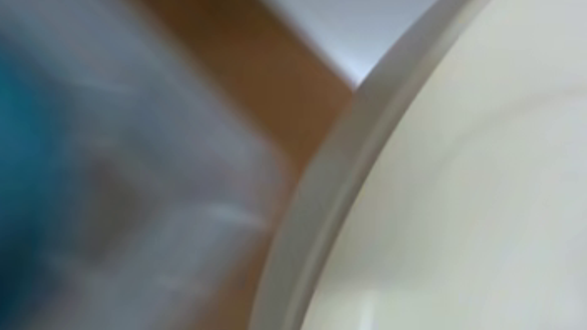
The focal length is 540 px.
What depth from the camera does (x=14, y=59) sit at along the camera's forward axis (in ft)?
1.100

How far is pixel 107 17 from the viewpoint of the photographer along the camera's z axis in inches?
14.73

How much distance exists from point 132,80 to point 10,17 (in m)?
0.089

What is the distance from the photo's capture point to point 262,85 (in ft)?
1.384

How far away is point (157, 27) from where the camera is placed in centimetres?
39.0

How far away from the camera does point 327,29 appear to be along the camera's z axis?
0.449 metres

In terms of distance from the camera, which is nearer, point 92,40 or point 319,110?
point 92,40

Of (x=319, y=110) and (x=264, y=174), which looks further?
(x=319, y=110)

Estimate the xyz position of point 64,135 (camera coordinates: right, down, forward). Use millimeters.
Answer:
(-151, -19, 343)

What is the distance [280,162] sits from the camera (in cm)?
41.7

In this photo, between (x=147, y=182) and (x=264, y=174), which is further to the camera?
(x=264, y=174)

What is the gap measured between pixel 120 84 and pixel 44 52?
54 millimetres

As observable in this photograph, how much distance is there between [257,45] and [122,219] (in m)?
0.172

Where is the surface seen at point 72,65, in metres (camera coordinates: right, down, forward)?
(-0.151, -0.068, 0.355)

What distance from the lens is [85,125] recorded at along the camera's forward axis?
351 mm

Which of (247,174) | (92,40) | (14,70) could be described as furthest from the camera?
(247,174)

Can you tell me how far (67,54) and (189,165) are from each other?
113 mm

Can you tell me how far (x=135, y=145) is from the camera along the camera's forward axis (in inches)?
14.37

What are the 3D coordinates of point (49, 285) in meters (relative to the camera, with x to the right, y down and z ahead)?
(-0.153, 0.075, 0.325)

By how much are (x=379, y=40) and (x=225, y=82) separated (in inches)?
4.90

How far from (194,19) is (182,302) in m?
0.209

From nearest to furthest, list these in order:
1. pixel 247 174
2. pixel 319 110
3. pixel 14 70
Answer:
pixel 14 70 → pixel 247 174 → pixel 319 110

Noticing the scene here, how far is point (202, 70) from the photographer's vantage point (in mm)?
401
